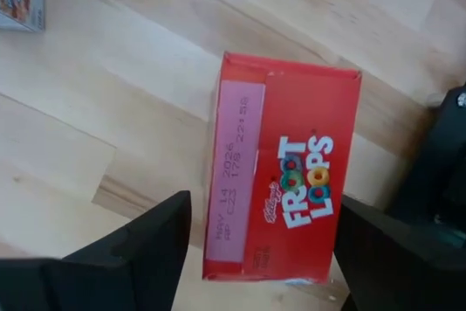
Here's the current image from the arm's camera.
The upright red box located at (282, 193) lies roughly 24 mm from the fingertips.
